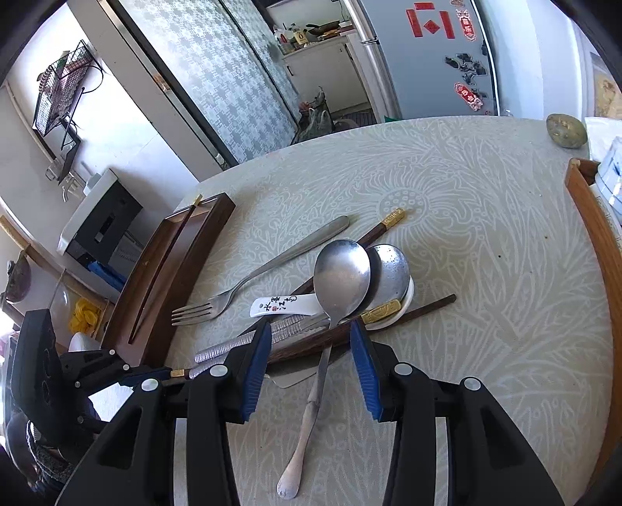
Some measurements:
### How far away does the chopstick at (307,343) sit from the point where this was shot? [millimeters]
147 mm

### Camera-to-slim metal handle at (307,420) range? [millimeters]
127 mm

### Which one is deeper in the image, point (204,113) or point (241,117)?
Point (241,117)

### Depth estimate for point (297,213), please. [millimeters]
254 mm

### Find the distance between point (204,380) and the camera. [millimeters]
70 mm

